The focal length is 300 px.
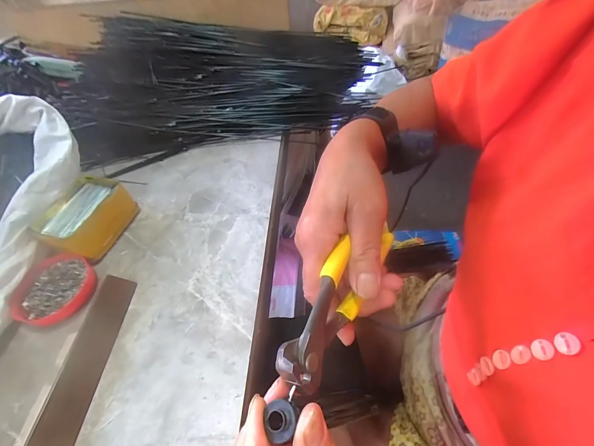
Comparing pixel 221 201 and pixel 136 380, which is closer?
pixel 136 380

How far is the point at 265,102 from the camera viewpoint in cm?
57.4

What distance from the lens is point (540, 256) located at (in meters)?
0.205

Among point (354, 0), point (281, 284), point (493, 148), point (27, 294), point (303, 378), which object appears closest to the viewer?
point (303, 378)

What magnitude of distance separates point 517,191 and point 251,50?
0.575 m

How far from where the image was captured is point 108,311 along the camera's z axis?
35.0cm

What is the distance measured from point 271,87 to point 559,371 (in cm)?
57.2

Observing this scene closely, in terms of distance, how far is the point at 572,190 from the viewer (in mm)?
195

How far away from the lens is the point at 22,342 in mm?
352

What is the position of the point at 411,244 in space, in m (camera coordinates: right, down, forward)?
(0.482, 0.092, 1.287)

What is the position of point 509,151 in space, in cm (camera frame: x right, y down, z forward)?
(17.4, -5.8, 25.3)

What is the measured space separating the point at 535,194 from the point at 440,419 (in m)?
0.280

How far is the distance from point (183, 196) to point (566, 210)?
0.454m

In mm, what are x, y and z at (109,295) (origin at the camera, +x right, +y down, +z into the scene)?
(-222, 85, 356)

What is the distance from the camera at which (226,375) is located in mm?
310

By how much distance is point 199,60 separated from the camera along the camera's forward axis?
0.624 m

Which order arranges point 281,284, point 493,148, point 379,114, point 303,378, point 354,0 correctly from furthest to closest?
point 354,0 → point 281,284 → point 379,114 → point 493,148 → point 303,378

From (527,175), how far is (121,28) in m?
0.760

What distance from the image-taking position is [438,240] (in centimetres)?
127.3

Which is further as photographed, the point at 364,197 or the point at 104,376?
the point at 104,376

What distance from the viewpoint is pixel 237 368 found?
31.3cm

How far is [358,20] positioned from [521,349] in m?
2.122

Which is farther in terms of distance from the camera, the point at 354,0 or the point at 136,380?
the point at 354,0
